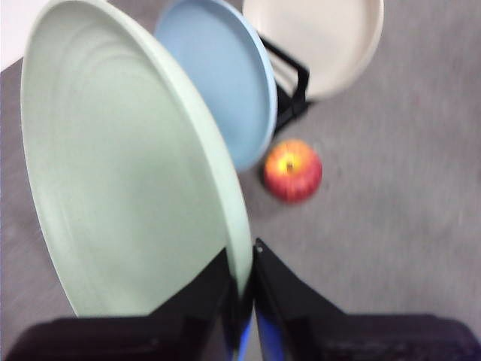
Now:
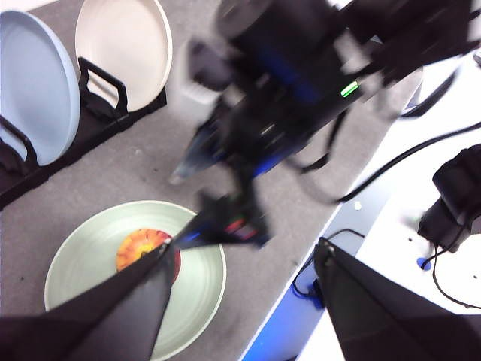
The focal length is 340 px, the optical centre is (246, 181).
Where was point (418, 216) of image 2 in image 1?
out of view
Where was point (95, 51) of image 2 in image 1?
[265, 17]
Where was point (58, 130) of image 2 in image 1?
[243, 136]
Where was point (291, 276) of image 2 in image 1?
out of view
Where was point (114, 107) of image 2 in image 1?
[288, 90]
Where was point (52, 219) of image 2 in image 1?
hidden
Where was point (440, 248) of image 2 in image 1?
out of view
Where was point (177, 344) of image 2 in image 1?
out of view
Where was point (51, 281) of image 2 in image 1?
hidden
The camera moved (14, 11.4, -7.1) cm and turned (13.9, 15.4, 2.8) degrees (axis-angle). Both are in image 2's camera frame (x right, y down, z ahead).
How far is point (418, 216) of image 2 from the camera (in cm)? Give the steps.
In image 1: out of view, so can't triangulate
Depth ~ 50.6 cm
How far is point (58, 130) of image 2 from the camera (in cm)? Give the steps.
In image 1: (243, 136)
Lens distortion: small
With the camera's turn undone = (243, 136) rotated by (-13.9, -15.4, -2.8) degrees = (149, 222)
Parallax in y = 222 - 130 = 92 px
Pixels from centre = 222 - 181 = 41 px
Depth = (focal length * move down - pixels from centre * move ahead) / parallax = (340 * 11.4 - 41 * (-7.1)) / 92 = (3876 - (-291.1)) / 92 = 4167.1 / 92 = 45.3 cm
